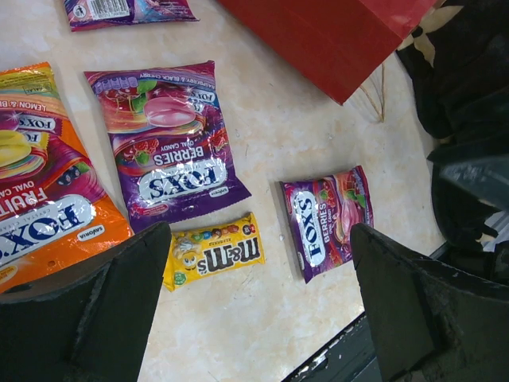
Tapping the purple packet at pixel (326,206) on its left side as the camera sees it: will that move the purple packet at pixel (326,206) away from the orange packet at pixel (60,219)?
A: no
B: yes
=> B
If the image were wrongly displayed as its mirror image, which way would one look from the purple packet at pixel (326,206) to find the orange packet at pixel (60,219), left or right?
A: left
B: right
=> B
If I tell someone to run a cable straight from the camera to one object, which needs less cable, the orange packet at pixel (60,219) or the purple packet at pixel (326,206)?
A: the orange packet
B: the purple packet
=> A
